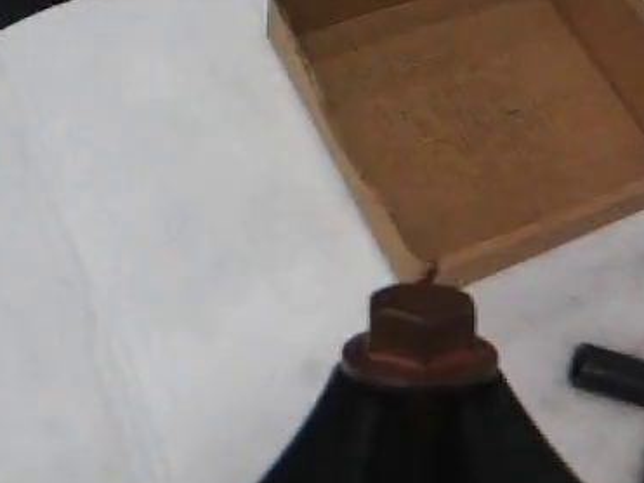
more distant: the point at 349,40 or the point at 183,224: The point at 349,40
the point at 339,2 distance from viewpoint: 0.41m
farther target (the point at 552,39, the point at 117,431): The point at 552,39
